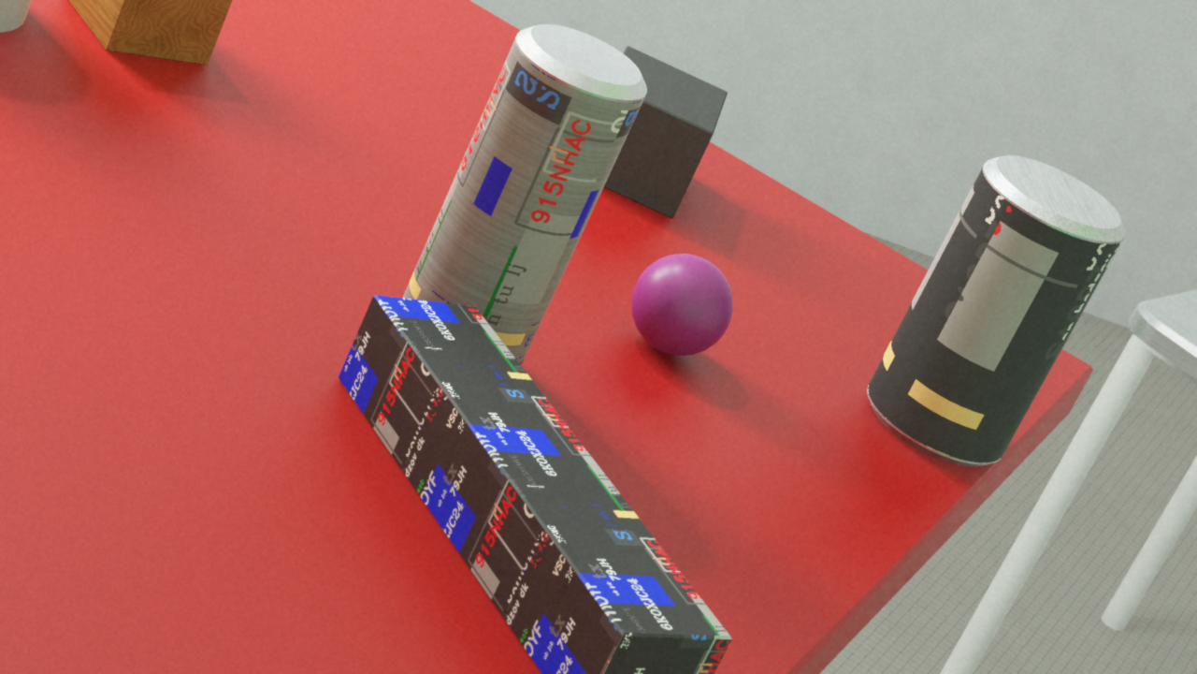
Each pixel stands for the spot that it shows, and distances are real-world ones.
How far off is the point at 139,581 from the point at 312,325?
21.5cm

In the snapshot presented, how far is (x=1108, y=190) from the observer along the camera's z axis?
12.576ft

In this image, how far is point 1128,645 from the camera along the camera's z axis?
3047mm

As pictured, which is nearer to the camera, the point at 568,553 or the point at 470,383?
the point at 568,553

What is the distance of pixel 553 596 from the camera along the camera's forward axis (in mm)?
900

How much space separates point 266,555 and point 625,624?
4.74 inches

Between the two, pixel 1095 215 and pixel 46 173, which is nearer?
pixel 46 173

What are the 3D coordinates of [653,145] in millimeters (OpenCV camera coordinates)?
(25, -89, 1281)

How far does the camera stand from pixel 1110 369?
12.355 ft

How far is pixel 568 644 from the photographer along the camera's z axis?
2.924 ft

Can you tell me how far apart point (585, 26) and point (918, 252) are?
22.98 inches

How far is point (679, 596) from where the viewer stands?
904 millimetres

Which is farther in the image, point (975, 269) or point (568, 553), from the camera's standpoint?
point (975, 269)

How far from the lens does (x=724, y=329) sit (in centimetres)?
114.8

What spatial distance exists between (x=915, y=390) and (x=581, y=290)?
0.488 ft

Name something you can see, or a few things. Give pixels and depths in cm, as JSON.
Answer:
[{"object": "can", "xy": [994, 311], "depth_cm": 114.7}]

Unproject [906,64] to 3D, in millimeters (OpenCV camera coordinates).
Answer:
(417, -369, 3721)

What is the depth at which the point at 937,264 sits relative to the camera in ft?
3.837
